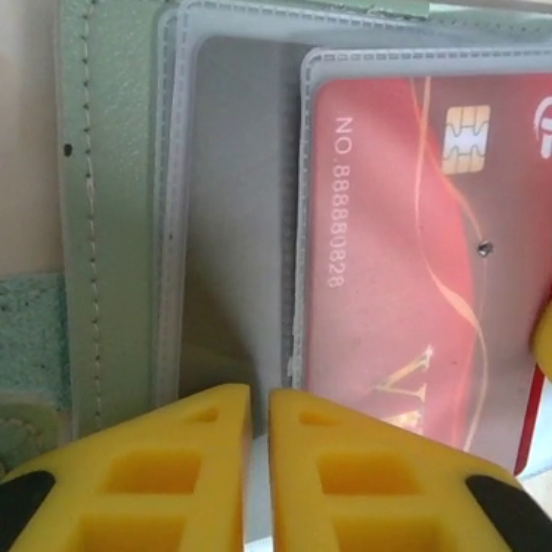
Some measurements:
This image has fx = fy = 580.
Aiming the tool tip at the red credit card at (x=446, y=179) without moving forward requires three centimetres right and three centimetres up.
Counting only the direction the gripper points, the red credit card is ahead of the jaw tips by two centimetres.
